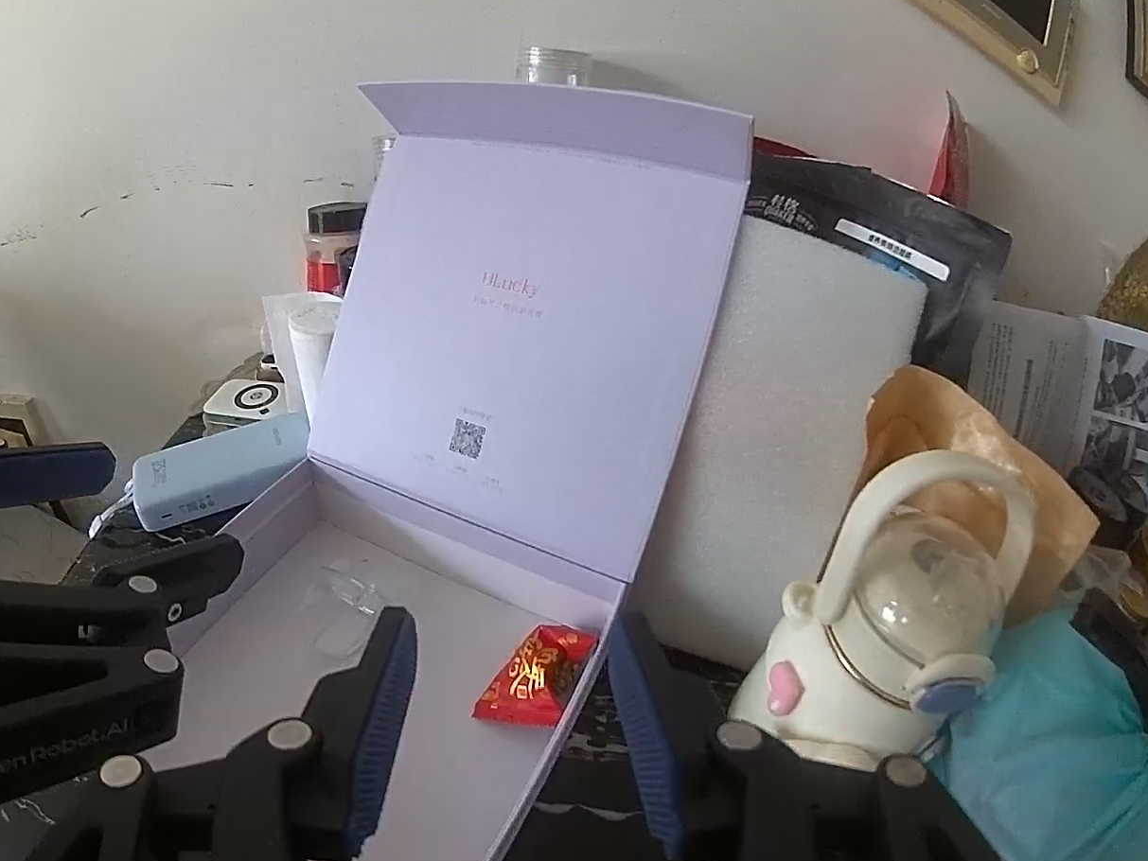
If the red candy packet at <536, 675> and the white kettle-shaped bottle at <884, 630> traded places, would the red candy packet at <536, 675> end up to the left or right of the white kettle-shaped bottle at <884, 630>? Right
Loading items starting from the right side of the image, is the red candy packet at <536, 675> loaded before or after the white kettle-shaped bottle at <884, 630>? After
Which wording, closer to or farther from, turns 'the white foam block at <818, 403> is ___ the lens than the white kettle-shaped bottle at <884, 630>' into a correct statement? Farther from
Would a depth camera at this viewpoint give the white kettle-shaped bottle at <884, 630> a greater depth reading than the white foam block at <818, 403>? No
